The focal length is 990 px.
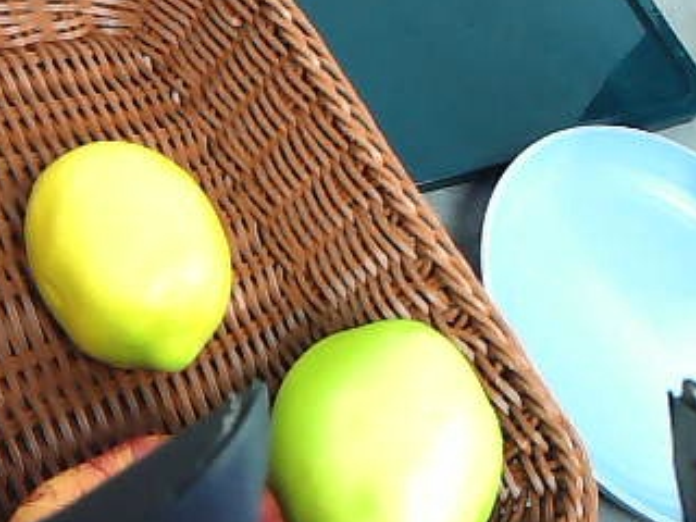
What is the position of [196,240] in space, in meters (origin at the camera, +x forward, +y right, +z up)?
(0.309, -0.045, 0.006)

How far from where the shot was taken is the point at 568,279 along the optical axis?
43.9 cm

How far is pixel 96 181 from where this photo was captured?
1.014 ft

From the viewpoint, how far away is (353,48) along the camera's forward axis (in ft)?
1.493

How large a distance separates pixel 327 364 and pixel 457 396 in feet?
0.132

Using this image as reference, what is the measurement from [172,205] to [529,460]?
141 mm

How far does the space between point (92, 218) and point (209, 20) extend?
0.121 m

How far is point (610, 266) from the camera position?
45.2cm

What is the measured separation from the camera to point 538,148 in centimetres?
43.9

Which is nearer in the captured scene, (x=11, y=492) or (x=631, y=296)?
(x=11, y=492)

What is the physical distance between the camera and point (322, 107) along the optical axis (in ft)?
1.182

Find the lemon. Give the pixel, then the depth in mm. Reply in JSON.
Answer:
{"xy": [127, 253], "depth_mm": 300}

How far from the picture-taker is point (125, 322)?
29.8cm

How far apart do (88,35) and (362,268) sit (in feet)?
0.479

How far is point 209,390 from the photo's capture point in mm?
342

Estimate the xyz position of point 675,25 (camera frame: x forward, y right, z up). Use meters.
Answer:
(0.571, 0.196, 0.142)

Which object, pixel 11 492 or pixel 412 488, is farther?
pixel 11 492
